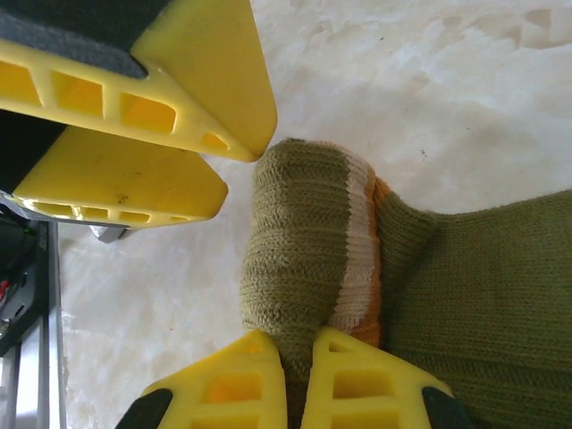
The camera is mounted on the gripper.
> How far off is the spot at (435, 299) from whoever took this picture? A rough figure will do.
Approximately 10 centimetres
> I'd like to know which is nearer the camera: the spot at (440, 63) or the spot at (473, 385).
The spot at (473, 385)
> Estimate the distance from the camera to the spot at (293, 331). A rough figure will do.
Approximately 8 centimetres
